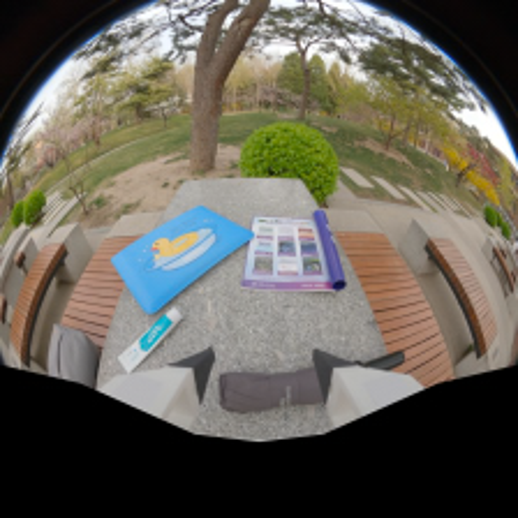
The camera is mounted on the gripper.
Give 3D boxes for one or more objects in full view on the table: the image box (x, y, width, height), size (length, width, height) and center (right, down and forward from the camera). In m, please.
- dark gray folded umbrella: [220, 368, 104, 46]; [0.147, 0.060, 0.056]; [0.020, 0.201, 0.253] m
- toothpaste tube: [118, 308, 65, 64]; [0.168, 0.036, 0.025]; [-0.210, 0.153, 0.318] m
- purple magazine: [240, 210, 107, 81]; [0.275, 0.228, 0.043]; [0.087, -0.038, 0.523] m

